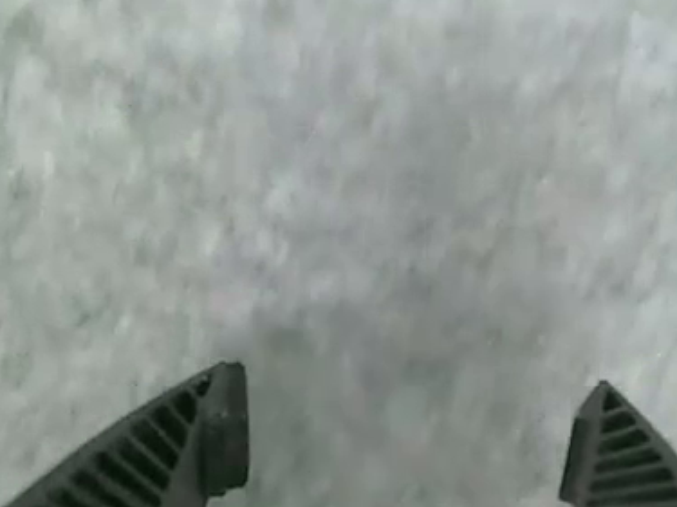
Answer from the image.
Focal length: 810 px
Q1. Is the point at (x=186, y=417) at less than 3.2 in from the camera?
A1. No.

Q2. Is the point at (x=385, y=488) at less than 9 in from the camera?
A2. Yes.

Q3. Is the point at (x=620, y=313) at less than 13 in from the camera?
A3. Yes.

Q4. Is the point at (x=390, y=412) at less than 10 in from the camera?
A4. Yes.

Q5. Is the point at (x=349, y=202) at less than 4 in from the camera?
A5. No.

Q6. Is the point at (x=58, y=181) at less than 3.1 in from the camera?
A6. No.

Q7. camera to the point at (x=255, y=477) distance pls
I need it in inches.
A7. 6.1 in.

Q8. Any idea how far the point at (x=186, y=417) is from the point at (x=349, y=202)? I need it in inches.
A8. 2.9 in.

